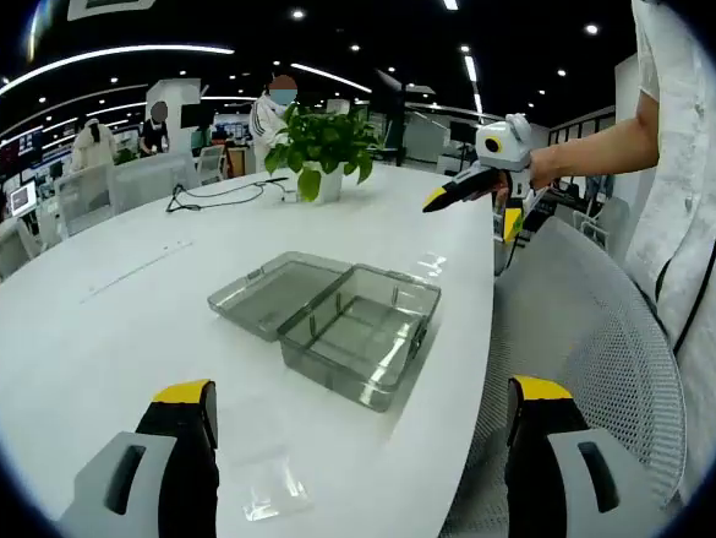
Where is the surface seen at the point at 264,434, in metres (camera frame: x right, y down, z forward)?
(-0.076, 0.135, 0.169)

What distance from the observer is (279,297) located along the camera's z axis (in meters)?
0.298

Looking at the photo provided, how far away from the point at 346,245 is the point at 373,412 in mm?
344

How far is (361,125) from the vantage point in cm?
67.5

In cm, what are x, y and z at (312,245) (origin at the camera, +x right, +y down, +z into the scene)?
(-8.7, -4.5, 49.1)

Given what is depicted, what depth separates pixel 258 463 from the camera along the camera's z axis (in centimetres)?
14.5

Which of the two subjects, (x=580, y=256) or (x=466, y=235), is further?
(x=466, y=235)

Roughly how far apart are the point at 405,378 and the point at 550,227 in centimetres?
32.3

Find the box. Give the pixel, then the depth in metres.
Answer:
(343, 326), 0.297 metres

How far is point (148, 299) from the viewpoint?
0.960 ft

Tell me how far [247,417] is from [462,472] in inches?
7.25

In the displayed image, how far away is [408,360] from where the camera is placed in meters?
0.210

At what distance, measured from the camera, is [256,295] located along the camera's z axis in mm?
296

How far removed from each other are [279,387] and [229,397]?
50 millimetres

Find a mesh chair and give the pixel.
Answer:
(580, 346)

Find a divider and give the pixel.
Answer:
(269, 487)

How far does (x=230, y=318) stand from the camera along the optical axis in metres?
0.250

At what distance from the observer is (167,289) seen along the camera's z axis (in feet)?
1.049

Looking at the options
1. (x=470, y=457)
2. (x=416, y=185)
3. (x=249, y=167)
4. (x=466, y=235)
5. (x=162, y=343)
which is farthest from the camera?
(x=249, y=167)

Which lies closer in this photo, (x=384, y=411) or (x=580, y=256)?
(x=384, y=411)
